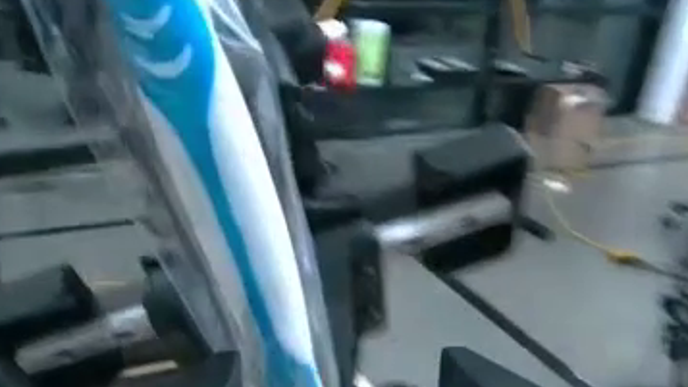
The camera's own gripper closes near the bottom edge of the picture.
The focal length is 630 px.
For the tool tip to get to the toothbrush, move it 0.03 metres to the left, 0.03 metres up and 0.03 metres forward.
